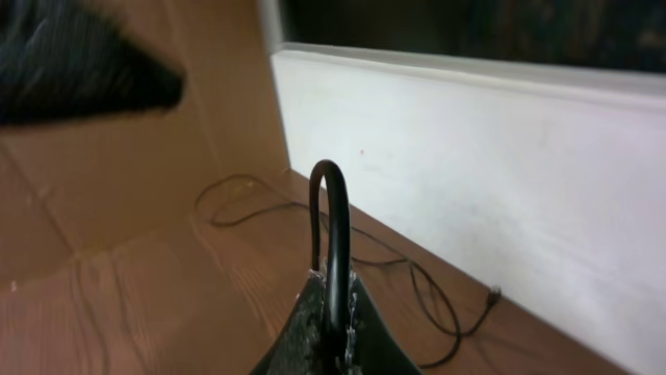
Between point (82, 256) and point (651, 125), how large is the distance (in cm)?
106.8

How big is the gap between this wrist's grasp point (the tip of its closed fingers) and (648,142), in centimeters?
43.2

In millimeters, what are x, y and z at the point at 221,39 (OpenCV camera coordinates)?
(-270, -365, 836)

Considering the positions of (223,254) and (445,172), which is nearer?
(445,172)

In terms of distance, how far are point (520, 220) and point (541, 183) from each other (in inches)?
2.83

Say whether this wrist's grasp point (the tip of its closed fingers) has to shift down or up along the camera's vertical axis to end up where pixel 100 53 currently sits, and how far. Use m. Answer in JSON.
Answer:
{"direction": "up", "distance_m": 0.068}

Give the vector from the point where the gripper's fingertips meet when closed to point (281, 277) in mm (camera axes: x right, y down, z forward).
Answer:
(-98, 152, 593)

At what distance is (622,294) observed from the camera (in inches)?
17.05

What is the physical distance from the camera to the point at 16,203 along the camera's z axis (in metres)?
0.702

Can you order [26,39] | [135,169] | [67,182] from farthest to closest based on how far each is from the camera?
[135,169] → [67,182] → [26,39]

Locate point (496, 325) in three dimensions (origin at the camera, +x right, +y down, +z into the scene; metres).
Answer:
(0.270, 0.226, 0.542)

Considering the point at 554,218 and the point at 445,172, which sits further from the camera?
the point at 445,172

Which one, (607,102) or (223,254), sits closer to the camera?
(607,102)

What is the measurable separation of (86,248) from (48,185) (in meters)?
0.176

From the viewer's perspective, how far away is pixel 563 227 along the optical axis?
0.460m

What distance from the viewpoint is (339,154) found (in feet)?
2.756

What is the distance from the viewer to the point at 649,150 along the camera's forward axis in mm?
355

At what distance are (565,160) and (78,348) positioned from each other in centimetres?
82.4

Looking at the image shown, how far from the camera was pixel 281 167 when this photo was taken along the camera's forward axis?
1.074 m

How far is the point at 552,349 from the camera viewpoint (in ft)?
1.636

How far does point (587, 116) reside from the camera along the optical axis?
0.388 meters

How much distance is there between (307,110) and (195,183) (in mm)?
365

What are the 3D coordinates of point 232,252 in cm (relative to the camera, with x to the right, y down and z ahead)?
(-22.2, 15.2, 76.9)

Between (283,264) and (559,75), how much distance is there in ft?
1.893

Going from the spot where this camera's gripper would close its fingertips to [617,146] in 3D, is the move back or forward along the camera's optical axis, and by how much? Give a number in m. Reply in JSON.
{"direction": "forward", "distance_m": 0.282}

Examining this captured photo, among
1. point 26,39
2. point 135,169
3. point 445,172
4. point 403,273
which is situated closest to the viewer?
point 26,39

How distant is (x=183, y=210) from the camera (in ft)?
3.035
